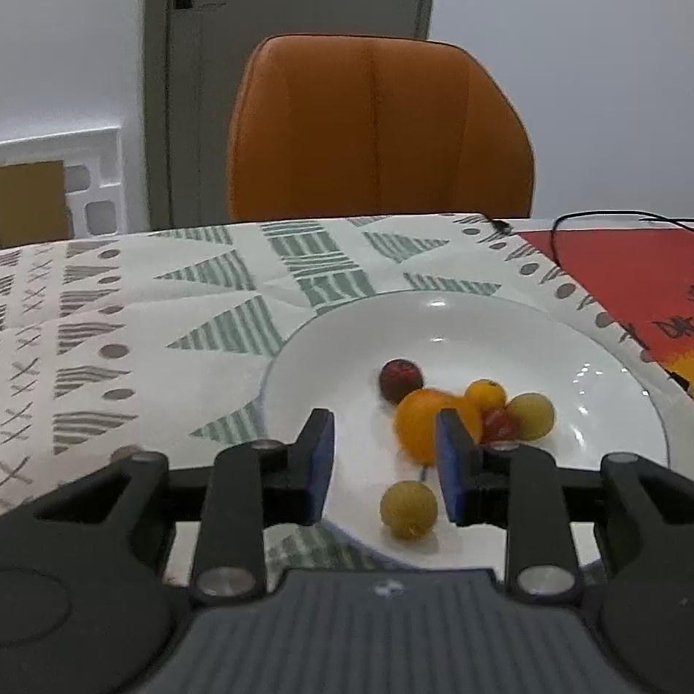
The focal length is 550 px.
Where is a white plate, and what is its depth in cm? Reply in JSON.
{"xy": [459, 336], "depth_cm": 34.2}
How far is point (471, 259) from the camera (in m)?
0.484
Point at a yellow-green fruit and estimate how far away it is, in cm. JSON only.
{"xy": [532, 410], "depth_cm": 28.4}
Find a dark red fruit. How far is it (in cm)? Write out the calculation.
Position in the image: (393, 377)
Endpoints: (380, 391), (417, 366)
Size in pixels = √((417 - 380)² + (391 - 366)²) = 45 px
Physical size ≈ 2.5 cm
Distance from the camera = focal length × physical size / size in pixels = 550 × 2.5 / 45 = 30.6 cm
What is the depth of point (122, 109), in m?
1.425
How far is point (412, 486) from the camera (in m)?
0.225
